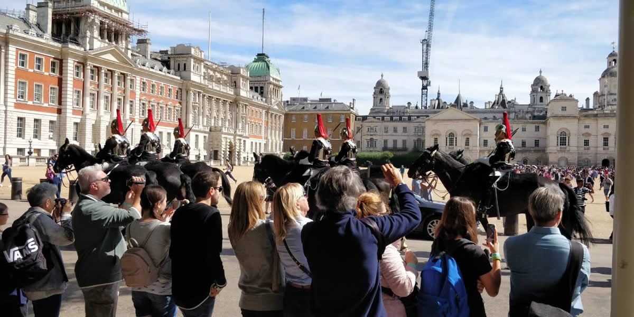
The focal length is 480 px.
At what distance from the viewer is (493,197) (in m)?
8.97

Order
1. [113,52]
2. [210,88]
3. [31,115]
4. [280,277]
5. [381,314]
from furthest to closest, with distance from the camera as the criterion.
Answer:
[210,88] → [113,52] → [31,115] → [280,277] → [381,314]

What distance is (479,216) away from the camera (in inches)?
347

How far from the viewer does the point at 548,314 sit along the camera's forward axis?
267 cm

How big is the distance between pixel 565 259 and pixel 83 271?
3.83 metres

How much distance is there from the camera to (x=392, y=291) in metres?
3.37

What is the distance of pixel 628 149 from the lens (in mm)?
2150

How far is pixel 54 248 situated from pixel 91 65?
166 ft

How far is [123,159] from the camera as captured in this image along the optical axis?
1210cm

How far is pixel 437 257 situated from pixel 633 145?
58.0 inches

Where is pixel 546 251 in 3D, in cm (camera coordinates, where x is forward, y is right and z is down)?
(314, 150, 61)

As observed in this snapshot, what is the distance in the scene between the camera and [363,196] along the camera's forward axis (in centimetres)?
350

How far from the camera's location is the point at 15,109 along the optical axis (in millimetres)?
41562

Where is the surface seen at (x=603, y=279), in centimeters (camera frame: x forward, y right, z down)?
(775, 465, 196)

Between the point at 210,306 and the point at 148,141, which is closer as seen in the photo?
the point at 210,306

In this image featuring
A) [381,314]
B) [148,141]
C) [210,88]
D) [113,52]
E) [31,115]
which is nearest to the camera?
[381,314]

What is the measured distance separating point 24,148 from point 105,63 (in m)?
13.2

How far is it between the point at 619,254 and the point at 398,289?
1394mm

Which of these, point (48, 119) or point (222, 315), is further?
point (48, 119)

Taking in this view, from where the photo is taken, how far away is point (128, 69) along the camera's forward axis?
54.3 m

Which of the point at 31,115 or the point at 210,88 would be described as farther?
the point at 210,88

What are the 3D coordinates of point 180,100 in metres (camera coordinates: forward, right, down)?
(65.88, -18.82, -7.97)

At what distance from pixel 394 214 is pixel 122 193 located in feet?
28.3
